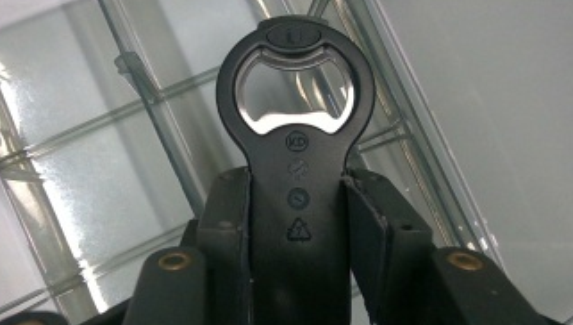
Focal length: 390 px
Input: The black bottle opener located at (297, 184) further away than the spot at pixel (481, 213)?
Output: No
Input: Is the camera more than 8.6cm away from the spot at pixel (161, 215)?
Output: Yes
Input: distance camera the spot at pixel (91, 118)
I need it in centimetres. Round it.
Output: Maybe 14cm.
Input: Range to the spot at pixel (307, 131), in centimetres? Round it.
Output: That's 9cm.
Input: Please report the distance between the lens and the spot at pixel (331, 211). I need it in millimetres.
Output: The camera is 89mm from the spot at pixel (331, 211).
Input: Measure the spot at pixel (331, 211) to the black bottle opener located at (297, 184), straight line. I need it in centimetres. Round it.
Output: ~1cm
